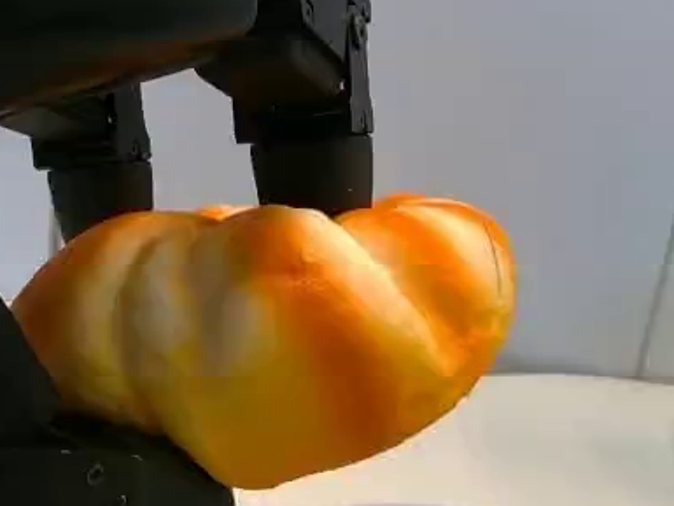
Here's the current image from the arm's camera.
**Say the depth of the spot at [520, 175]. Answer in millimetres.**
424 millimetres

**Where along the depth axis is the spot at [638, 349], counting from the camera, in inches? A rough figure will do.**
18 inches

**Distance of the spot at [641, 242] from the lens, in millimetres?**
439 millimetres

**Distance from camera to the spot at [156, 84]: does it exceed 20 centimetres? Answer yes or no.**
yes

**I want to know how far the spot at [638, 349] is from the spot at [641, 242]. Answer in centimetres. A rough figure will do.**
7 centimetres

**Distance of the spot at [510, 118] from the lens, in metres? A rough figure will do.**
0.41 metres

